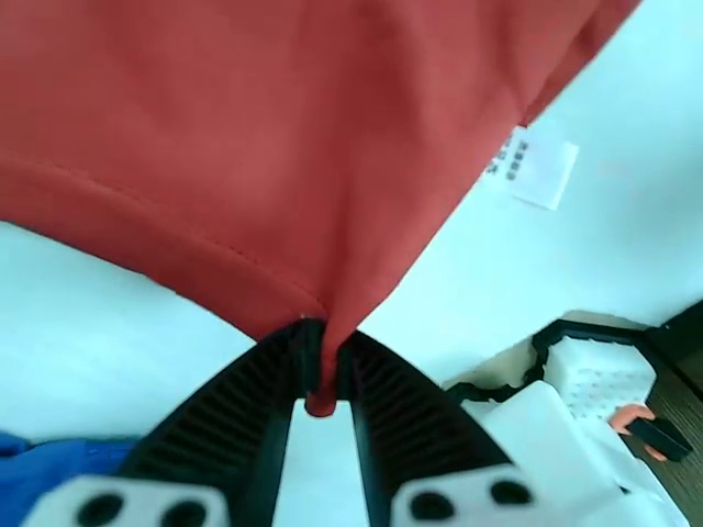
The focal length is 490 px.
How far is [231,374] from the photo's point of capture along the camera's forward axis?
10.5 cm

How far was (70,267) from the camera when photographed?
150 mm

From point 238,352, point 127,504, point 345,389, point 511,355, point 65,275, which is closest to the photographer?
point 127,504

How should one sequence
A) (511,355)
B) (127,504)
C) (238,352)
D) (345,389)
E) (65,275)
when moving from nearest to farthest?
(127,504)
(345,389)
(65,275)
(238,352)
(511,355)

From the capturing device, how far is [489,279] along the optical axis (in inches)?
7.70

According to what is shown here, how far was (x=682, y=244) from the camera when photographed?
8.25 inches

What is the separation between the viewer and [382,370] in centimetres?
11.1

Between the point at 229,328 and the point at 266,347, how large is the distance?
6.7 cm

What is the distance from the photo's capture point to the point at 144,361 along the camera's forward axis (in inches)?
7.09

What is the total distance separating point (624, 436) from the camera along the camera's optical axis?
0.868 feet

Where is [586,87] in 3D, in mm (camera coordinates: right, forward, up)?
(71, 152, 54)

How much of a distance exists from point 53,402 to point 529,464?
187mm

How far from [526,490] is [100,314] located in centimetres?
14.1

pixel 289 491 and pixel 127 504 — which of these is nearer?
pixel 127 504

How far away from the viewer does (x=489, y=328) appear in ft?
0.704

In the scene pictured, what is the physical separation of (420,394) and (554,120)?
0.103 meters

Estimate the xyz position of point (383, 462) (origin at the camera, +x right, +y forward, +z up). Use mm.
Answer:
(5, 85, -34)

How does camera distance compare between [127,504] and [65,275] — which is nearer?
[127,504]

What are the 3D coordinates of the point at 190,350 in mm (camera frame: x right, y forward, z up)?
(-59, 182, -32)

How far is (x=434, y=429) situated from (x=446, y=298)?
0.358 feet

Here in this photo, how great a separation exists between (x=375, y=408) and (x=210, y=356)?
0.344 feet

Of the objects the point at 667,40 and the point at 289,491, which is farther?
the point at 289,491

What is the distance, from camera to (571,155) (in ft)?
0.548
